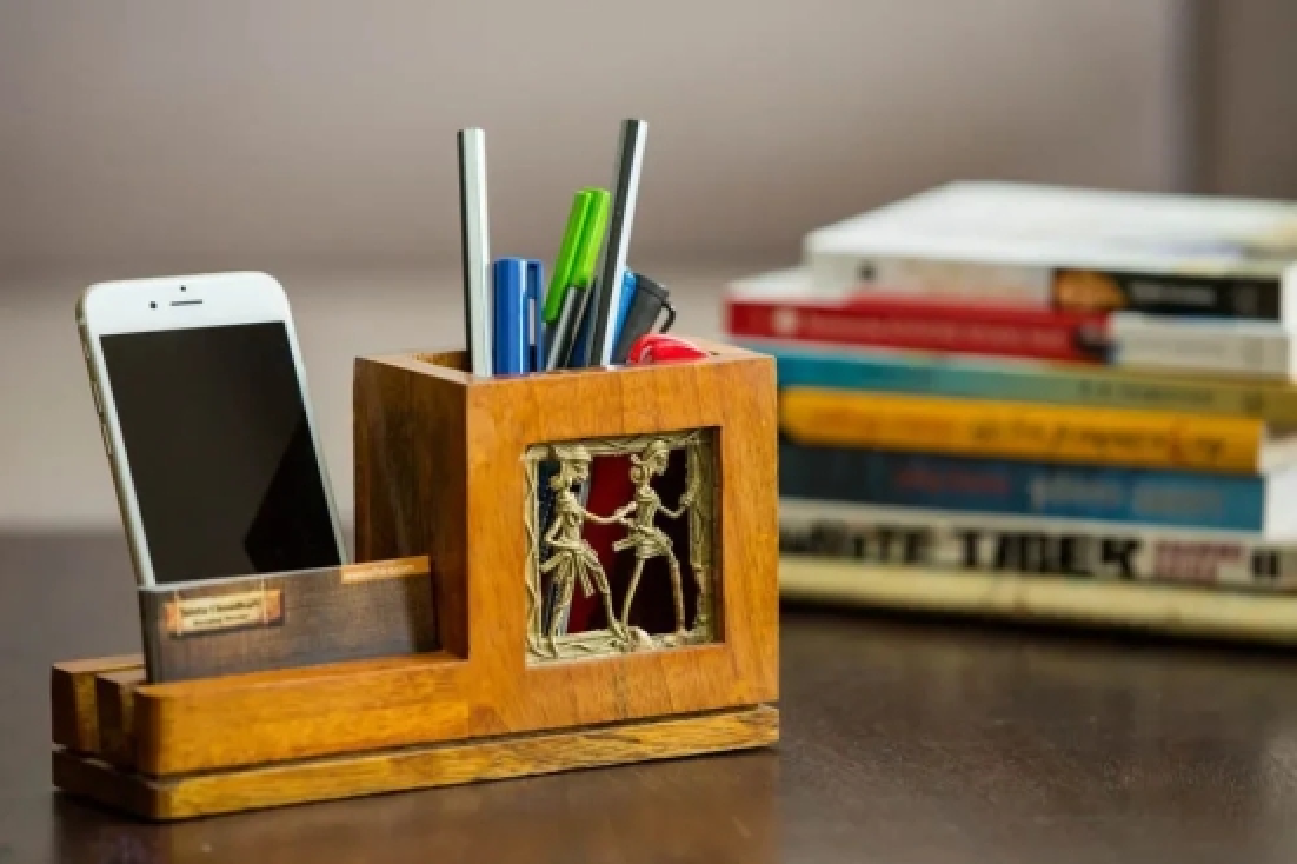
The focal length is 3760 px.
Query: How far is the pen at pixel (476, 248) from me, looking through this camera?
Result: 109.3 cm
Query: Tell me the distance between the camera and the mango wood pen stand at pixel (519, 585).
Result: 108.2 cm
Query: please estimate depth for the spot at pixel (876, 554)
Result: 133.7 cm
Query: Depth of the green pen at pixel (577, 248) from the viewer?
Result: 112.9 cm
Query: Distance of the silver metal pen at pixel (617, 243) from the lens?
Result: 111.3 cm
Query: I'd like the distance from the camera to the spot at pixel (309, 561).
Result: 109.7 cm
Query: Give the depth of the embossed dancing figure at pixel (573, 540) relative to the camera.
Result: 109.2 cm
